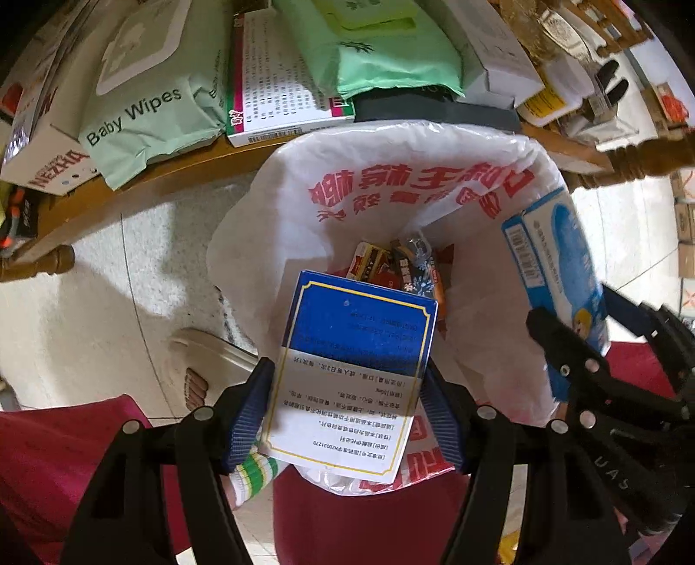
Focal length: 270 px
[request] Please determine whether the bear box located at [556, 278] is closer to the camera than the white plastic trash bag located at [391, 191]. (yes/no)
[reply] Yes
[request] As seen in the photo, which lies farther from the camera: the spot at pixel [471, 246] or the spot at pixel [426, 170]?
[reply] The spot at pixel [471, 246]
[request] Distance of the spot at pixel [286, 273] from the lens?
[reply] 143 mm
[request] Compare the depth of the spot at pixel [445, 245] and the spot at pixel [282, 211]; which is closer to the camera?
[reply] The spot at pixel [282, 211]
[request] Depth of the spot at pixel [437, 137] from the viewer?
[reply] 129 mm
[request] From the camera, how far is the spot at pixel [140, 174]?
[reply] 146 mm
